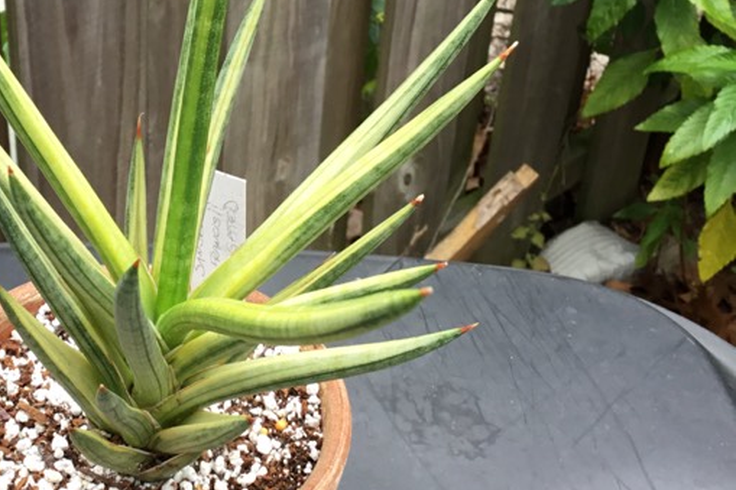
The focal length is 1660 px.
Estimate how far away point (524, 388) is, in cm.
78.7
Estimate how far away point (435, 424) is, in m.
0.768
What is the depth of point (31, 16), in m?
0.874
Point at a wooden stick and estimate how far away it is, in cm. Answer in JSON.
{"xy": [485, 217], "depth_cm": 120.6}
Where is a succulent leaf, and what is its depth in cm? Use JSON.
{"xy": [10, 91], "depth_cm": 56.5}
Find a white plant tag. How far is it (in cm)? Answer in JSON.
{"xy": [220, 224], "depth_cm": 66.6}
